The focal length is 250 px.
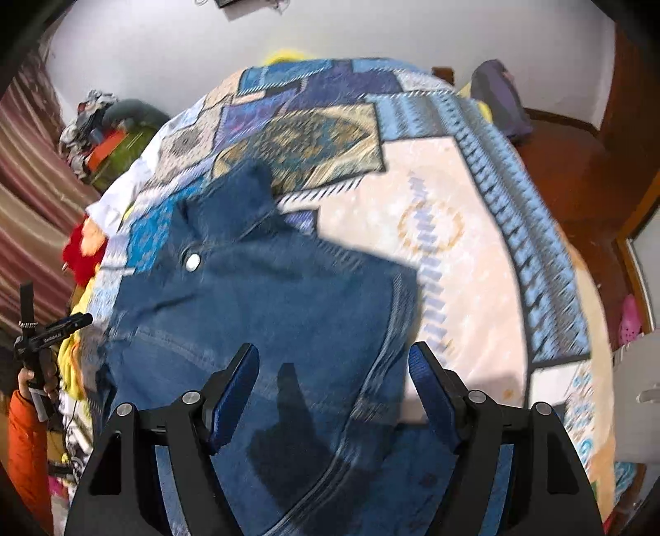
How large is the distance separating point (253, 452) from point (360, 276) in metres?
0.143

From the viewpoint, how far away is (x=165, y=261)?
314mm

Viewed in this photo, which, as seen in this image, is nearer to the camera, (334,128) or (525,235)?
(525,235)

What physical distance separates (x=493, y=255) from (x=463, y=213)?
0.046 metres

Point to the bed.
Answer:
[462,256]

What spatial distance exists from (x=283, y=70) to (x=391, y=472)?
0.796m

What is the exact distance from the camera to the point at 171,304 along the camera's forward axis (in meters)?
0.267

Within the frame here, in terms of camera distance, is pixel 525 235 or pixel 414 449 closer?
pixel 414 449

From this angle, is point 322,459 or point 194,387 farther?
point 194,387

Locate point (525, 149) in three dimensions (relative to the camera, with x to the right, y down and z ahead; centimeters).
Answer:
(102.1, -68.2, 93.0)

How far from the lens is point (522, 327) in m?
0.135

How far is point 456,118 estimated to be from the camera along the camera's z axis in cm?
27.0

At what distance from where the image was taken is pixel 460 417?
6.4 cm

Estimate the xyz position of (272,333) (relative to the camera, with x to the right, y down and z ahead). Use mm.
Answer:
(-46, 42, 188)

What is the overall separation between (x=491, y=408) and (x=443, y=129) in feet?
1.065

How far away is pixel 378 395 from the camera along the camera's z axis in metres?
0.143

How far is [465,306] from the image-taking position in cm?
15.7

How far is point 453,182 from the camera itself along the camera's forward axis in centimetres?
22.7
